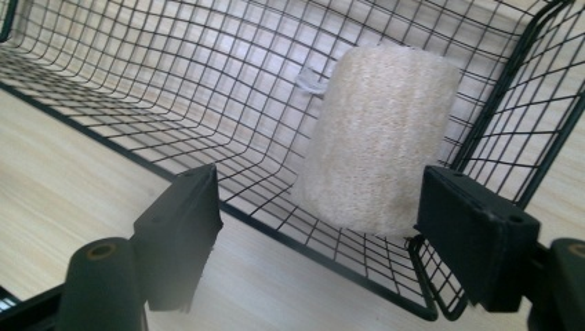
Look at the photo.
(1) The loofah sponge — real length? Report lengths in centimeters. Round it.
Solution: 8 cm.
(2) Can the hand, opened 3.2 cm, get around the loofah sponge? Answer yes or no.
Solution: No.
(3) Tell me how far into the scene the loofah sponge sits, measured from the camera. Report lengths in centimeters. Round it.
Solution: 12 cm.
